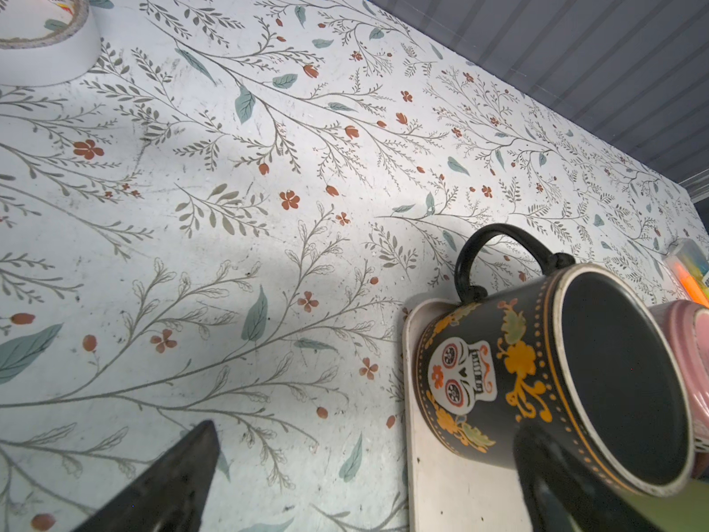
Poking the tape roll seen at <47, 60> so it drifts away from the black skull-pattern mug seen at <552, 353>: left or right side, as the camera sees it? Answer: Right
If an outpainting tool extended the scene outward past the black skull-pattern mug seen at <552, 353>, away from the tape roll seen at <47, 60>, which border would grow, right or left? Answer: Right
